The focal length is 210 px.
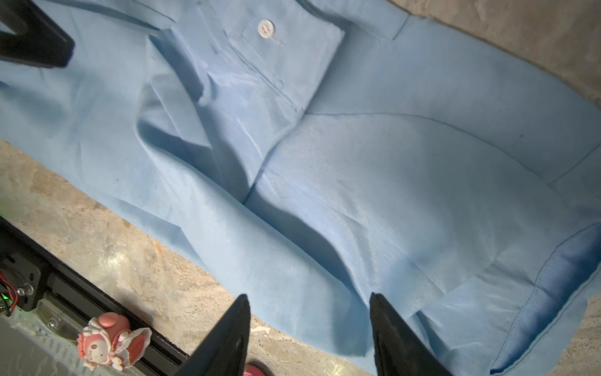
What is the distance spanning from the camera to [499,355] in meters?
0.170

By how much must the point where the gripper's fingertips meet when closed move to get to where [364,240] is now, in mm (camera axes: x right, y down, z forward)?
(47, -9, 77)

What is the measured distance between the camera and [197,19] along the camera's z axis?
0.171 m

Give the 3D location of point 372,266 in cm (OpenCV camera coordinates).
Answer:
(5.1, 6.2, 17.1)

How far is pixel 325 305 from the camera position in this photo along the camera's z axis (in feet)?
0.509

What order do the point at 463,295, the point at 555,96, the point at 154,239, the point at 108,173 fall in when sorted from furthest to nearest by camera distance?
the point at 154,239
the point at 108,173
the point at 463,295
the point at 555,96

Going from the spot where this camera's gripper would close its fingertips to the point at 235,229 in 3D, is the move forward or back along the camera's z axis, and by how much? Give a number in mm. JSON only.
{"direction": "forward", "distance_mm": 62}

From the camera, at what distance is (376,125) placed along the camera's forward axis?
0.533ft

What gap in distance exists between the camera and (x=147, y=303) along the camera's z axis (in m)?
0.246

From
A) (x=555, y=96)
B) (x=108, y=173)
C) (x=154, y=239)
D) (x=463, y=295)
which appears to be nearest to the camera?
(x=555, y=96)

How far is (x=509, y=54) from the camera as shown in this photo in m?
0.157

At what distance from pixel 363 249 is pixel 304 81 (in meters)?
0.129

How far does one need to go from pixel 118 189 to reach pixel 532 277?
1.213 feet

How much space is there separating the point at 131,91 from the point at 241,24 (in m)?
0.123

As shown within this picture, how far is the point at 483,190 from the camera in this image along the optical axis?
0.151 meters

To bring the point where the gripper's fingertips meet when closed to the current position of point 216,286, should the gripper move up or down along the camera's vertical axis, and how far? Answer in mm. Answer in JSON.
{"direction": "down", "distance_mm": 52}

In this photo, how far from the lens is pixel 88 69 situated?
7.96 inches

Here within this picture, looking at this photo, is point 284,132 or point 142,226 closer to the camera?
point 284,132

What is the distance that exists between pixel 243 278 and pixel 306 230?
2.35 inches

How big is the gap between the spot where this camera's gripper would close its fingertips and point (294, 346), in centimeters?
16.8

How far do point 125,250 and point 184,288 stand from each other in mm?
81

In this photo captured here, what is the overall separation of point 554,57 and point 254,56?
22.0 centimetres

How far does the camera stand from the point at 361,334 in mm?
159

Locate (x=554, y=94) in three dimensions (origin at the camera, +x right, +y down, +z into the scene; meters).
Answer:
(0.165, -0.057, 0.141)

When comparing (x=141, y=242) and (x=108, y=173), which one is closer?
(x=108, y=173)

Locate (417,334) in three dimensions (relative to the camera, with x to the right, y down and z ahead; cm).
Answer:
(8.9, 11.4, 17.3)
